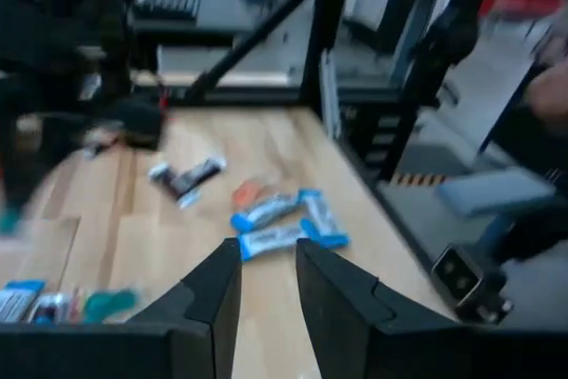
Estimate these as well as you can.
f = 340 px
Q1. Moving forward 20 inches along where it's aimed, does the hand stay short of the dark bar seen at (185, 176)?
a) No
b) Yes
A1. a) No

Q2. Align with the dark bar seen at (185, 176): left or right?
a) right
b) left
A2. b) left

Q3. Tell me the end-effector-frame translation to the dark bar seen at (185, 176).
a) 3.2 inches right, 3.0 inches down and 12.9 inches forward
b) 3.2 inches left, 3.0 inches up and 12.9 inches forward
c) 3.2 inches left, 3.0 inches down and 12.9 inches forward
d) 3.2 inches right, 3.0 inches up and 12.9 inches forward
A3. c) 3.2 inches left, 3.0 inches down and 12.9 inches forward

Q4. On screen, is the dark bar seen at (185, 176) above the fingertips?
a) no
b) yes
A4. b) yes

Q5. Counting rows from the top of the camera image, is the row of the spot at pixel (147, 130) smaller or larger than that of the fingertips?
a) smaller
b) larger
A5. a) smaller

